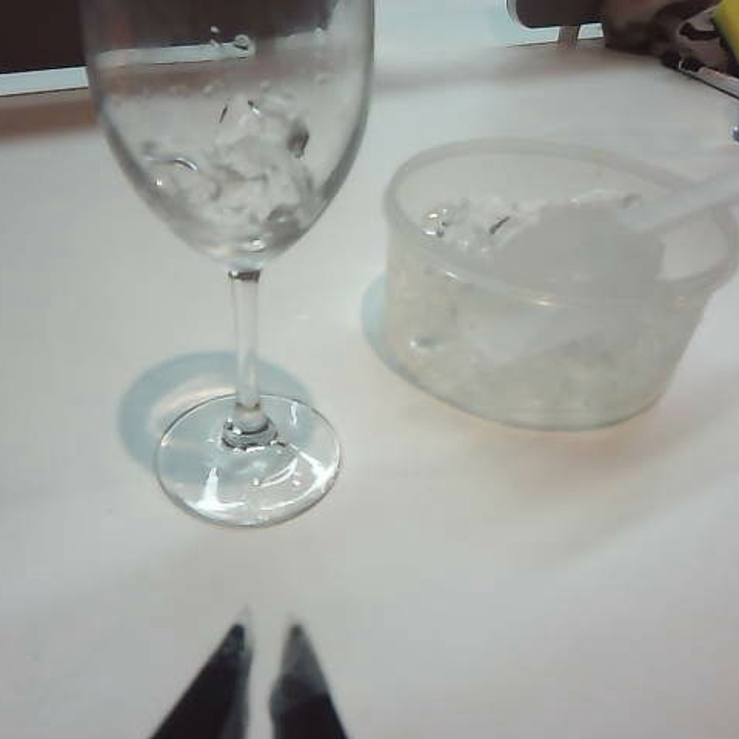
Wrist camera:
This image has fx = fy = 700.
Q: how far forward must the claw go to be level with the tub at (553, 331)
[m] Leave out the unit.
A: 0.184
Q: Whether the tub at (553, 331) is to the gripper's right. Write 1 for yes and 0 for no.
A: 1
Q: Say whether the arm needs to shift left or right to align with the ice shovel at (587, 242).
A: right
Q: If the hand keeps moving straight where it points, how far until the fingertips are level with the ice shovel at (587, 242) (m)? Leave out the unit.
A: 0.263
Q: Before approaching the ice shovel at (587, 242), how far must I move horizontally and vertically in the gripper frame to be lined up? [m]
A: 0.129 to the right, then 0.030 down
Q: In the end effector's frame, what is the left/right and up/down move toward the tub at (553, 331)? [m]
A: 0.093 to the right, then 0.040 down
